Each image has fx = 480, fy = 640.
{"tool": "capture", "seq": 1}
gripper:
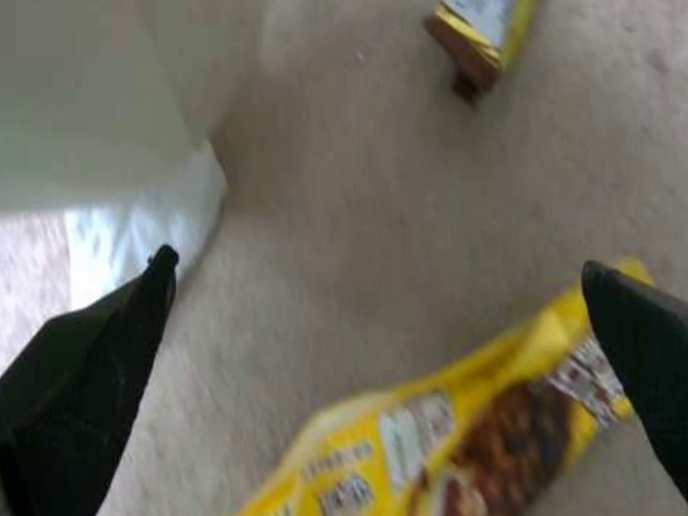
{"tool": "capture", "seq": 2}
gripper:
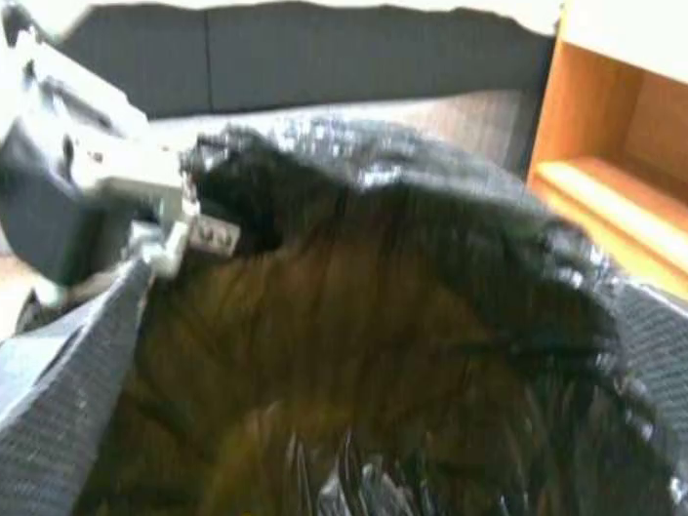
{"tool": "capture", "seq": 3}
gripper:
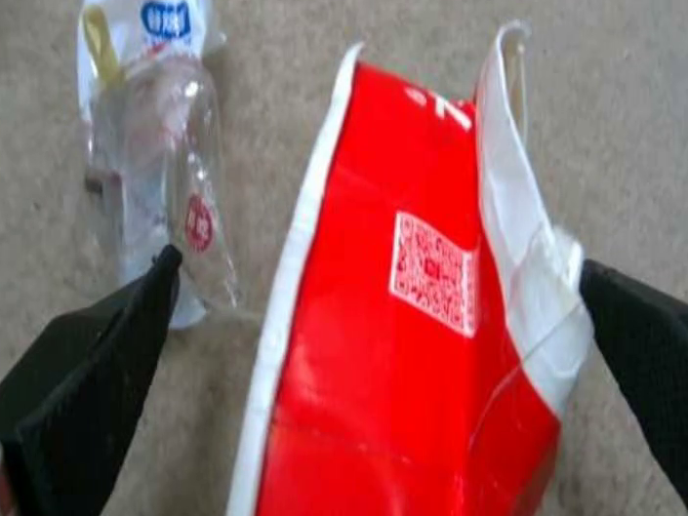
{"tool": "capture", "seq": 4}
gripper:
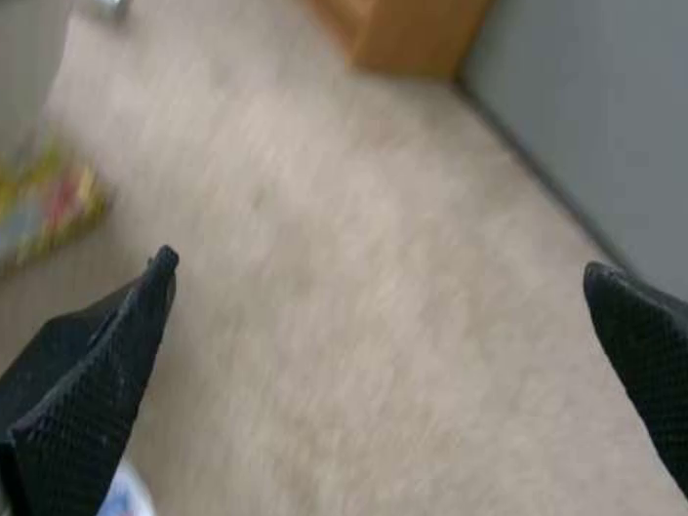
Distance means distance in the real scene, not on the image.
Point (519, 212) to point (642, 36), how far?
About 11.6 inches.
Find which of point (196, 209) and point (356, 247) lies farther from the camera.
Point (356, 247).
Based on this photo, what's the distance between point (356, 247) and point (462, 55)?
About 24.4 inches.
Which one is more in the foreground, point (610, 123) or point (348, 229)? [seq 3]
Point (348, 229).
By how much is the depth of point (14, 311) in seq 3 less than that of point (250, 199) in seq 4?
13.4 inches.
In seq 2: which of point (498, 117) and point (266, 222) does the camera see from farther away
Point (498, 117).
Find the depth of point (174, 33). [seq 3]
About 7.1 inches.
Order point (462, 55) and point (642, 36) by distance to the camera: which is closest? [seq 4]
Point (642, 36).
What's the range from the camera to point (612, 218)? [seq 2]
About 36.3 inches.
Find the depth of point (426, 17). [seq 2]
About 33.9 inches.
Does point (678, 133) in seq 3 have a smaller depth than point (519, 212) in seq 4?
Yes.
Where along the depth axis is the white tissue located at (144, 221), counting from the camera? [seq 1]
About 10.3 inches.
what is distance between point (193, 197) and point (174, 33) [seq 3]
About 2.1 inches.
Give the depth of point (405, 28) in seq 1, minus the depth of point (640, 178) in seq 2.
-30.3 inches.
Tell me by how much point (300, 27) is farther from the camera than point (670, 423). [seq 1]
About 7.6 inches.
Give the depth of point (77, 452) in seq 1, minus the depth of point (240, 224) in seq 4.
-14.5 inches.
